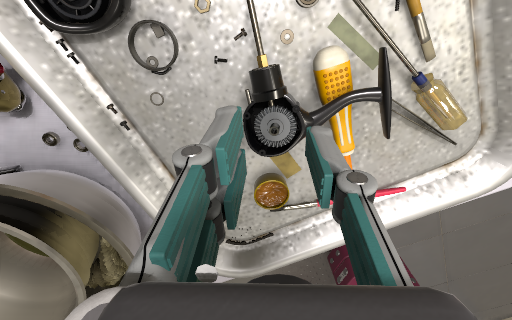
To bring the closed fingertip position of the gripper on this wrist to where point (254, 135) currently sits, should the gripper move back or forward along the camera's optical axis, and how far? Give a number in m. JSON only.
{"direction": "forward", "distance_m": 0.065}

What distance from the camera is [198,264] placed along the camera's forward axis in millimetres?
84

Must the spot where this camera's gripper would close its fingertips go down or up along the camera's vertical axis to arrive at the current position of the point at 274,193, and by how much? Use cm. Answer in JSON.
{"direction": "down", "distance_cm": 3.0}

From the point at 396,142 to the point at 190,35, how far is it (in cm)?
17.9

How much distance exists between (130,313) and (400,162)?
0.242 metres

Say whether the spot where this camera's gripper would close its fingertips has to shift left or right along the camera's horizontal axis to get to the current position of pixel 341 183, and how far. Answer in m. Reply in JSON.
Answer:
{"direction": "right", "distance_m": 0.022}

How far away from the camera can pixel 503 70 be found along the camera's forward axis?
18.2 centimetres

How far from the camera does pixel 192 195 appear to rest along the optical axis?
0.077 metres

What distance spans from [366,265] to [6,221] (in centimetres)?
20.3

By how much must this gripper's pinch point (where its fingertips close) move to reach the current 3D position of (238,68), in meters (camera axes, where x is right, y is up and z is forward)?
(-0.022, 0.063, 0.048)

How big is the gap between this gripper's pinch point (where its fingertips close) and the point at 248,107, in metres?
0.057

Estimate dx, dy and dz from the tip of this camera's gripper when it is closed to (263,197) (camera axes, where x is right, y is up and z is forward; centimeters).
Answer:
(-0.3, -3.4, 8.8)

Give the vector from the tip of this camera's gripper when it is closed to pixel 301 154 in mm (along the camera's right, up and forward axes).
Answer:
(28, 3, 81)

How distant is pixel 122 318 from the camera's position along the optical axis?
0.067 ft

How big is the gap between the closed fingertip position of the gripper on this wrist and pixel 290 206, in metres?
0.111

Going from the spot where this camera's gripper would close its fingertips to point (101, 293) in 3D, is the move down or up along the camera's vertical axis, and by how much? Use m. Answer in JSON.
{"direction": "down", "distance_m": 0.026}

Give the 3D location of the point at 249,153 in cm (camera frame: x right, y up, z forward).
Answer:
(-0.5, 0.5, 21.1)

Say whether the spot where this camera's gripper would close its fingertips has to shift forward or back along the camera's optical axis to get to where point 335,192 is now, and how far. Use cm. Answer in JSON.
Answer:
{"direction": "back", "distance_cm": 3.2}

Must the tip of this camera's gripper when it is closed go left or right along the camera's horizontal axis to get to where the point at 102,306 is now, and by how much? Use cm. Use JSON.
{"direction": "left", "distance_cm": 3.7}

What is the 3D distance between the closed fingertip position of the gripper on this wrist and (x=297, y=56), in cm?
8.6
